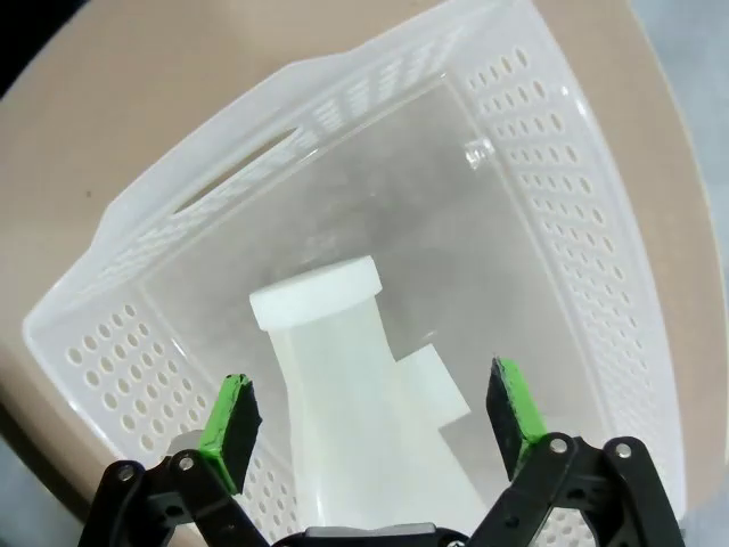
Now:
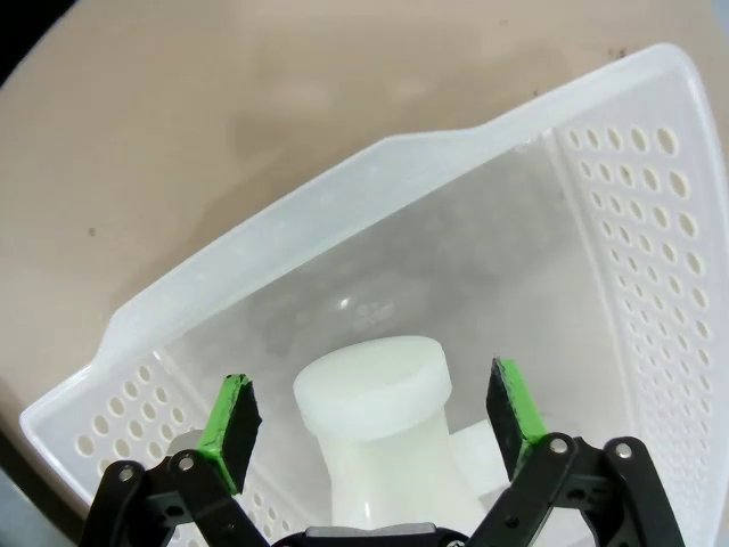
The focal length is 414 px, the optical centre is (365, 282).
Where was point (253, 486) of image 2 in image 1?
hidden
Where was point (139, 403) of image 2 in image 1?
[124, 333]
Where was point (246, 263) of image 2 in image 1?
[200, 153]
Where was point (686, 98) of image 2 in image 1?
[524, 17]
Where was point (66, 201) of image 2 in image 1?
[68, 171]
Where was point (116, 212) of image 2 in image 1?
[110, 176]
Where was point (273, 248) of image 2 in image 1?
[218, 141]
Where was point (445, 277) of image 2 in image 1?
[379, 210]
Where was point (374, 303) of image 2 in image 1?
[320, 236]
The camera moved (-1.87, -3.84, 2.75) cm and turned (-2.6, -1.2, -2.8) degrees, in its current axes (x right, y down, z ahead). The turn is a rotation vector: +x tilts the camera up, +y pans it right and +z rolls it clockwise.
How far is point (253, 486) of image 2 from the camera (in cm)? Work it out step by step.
Same point in image 1: hidden, so can't triangulate
Depth: about 18.1 cm
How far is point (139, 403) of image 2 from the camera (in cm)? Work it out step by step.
Same point in image 1: (124, 333)
Lens distortion: too large to triangulate
Depth: about 14.5 cm
